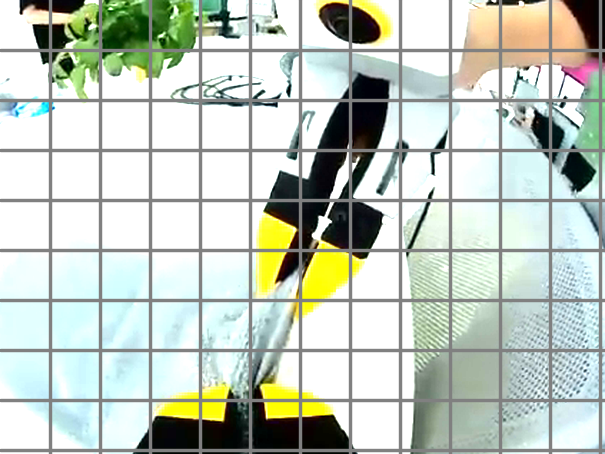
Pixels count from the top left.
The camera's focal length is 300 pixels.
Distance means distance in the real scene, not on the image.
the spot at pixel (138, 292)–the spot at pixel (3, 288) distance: 0.179 m
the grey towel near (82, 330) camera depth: 0.197 m
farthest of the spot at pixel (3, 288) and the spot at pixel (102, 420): the spot at pixel (3, 288)
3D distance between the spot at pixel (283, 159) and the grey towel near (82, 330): 0.219 m
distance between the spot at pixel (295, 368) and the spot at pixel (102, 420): 0.152 m
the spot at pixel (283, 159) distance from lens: 0.148 m
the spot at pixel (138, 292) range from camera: 0.236 m
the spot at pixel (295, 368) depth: 0.214 m
